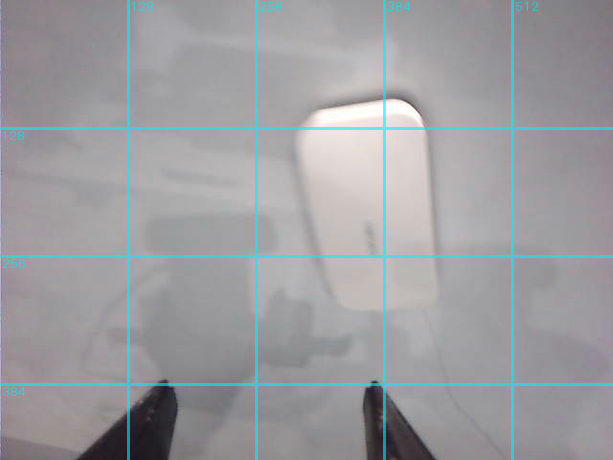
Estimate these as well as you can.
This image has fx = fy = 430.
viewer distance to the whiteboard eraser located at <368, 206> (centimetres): 23.0
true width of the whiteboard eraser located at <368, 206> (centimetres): 6.5
